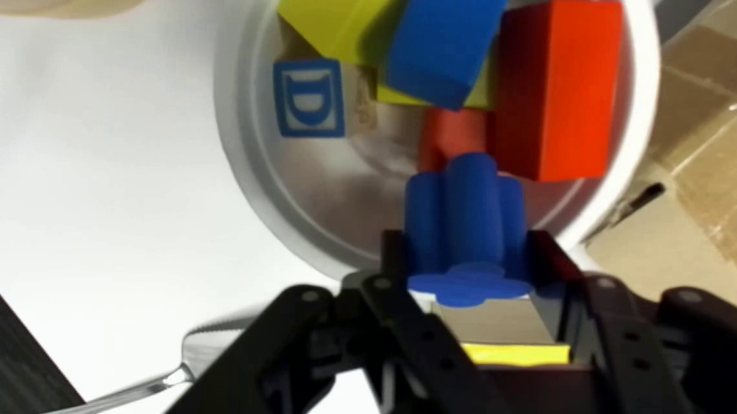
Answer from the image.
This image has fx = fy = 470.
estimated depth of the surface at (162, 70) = 0.220m.
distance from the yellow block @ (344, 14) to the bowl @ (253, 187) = 0.070m.
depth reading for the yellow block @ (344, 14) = 0.158m.
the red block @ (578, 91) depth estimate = 0.160m.
